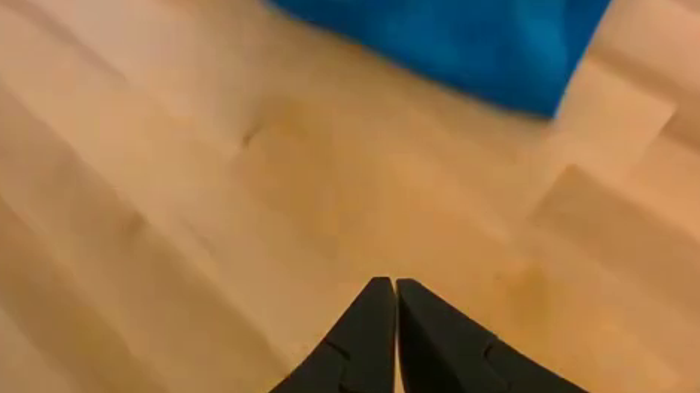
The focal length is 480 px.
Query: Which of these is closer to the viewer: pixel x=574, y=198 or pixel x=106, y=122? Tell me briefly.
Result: Pixel x=574, y=198, I think.
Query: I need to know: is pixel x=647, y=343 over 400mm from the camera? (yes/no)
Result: No.
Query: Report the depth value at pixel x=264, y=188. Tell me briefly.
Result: Somewhere near 225mm.
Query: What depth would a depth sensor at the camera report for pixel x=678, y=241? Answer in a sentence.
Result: Pixel x=678, y=241 sits about 179mm away.
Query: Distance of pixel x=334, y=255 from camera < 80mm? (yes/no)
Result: No.
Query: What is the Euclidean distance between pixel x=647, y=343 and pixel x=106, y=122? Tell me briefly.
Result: Looks like 268mm.
